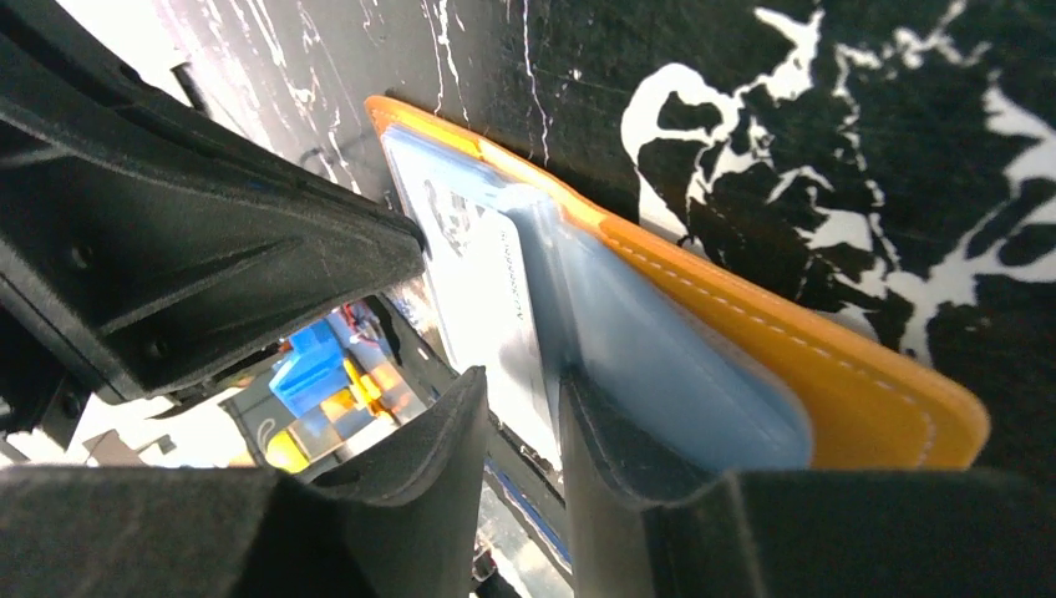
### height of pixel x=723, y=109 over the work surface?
0.0 centimeters.

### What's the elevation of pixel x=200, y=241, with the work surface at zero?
6.2 centimeters.

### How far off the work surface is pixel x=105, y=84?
6.0 centimeters.

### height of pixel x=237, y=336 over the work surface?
6.9 centimeters.

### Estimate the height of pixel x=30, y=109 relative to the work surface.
7.2 centimeters.

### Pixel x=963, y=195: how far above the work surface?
0.0 centimeters.

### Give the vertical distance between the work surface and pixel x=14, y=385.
10.9 centimeters.

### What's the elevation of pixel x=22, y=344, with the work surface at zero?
10.5 centimeters.

